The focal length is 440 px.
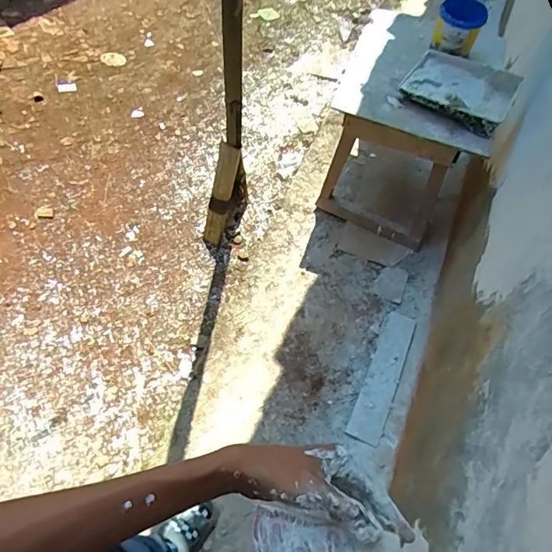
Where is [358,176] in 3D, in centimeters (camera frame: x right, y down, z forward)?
(37.7, -45.5, 201.2)

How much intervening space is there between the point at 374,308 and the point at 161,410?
0.855 m

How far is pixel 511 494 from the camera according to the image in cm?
72.8

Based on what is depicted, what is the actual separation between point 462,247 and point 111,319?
1.327 meters

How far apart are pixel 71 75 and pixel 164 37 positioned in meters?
0.568

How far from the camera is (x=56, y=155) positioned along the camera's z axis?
2.026 meters

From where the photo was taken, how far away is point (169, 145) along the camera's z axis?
6.800ft

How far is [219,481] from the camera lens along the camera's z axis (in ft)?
1.205

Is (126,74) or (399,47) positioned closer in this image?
(399,47)

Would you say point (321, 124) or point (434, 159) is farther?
point (321, 124)

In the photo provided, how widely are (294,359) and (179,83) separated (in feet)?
5.281

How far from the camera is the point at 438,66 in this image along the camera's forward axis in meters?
1.558

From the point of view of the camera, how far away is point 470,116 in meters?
1.407

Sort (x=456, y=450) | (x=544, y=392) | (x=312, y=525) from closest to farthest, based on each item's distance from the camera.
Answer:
1. (x=312, y=525)
2. (x=544, y=392)
3. (x=456, y=450)

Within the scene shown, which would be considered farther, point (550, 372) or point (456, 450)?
point (456, 450)

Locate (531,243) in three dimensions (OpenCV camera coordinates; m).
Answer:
(0.616, -0.078, 1.056)

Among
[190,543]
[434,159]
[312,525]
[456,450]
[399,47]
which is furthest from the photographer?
[399,47]

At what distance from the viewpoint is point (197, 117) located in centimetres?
219.6

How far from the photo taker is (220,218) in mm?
1776

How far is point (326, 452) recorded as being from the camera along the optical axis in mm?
375

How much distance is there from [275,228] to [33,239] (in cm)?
98.2

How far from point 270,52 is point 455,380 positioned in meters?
2.135

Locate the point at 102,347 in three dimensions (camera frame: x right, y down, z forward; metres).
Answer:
(-0.629, 0.260, 1.584)
